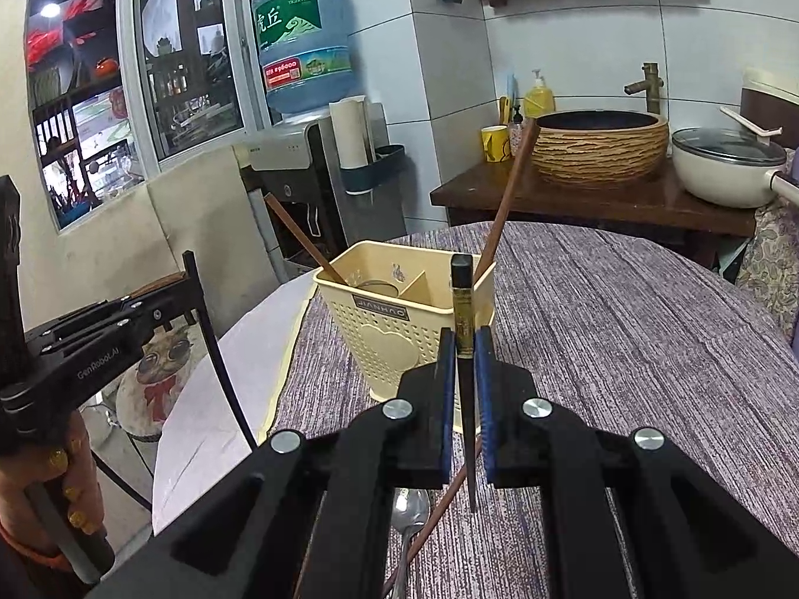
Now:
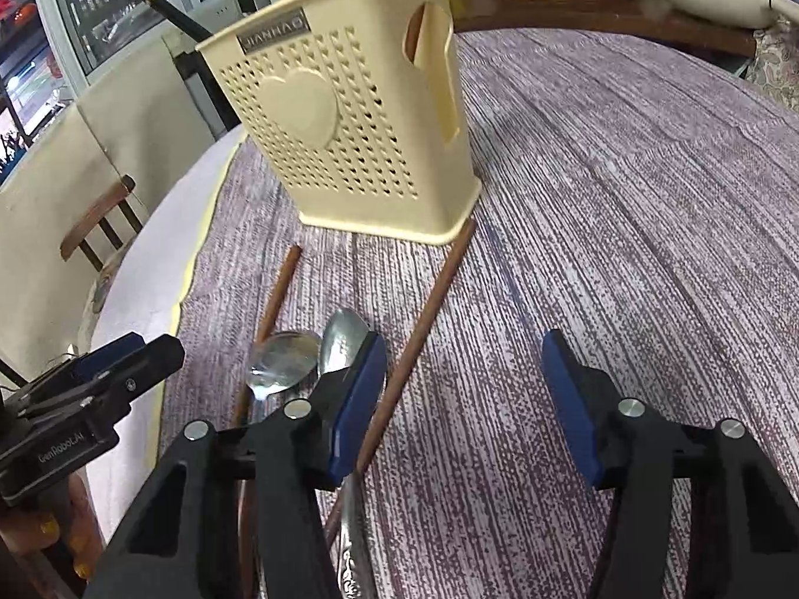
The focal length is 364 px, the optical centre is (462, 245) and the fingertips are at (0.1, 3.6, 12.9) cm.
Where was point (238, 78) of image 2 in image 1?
[347, 313]
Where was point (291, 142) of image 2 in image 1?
[378, 358]
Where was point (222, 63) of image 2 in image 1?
[336, 299]
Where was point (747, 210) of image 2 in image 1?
[686, 419]
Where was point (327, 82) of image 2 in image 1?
[414, 346]
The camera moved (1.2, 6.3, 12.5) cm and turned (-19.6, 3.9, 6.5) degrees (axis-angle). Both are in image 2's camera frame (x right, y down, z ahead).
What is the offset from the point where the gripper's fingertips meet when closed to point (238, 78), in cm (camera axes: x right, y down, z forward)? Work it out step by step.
In image 1: (347, 313)
Lens distortion: too large to triangulate
Depth ≈ 15.8 cm
Right of the camera ≈ -12.4 cm
Down from the camera ≈ -9.3 cm
From the fingertips = (right, down, depth) - fingertips = (-12.4, -9.3, 15.8) - (0.1, 3.6, 12.9) = (-12.5, -12.9, 2.9) cm
Between the fingers? no
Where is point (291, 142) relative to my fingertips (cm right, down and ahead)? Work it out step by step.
In image 1: (378, 358)
Lens distortion: too large to triangulate
Depth ≈ 19.2 cm
Right of the camera ≈ -10.1 cm
Down from the camera ≈ -6.1 cm
From the fingertips = (right, down, depth) - fingertips = (-10.1, -6.1, 19.2) - (0.1, 3.6, 12.9) = (-10.2, -9.7, 6.3) cm
Between the fingers? no
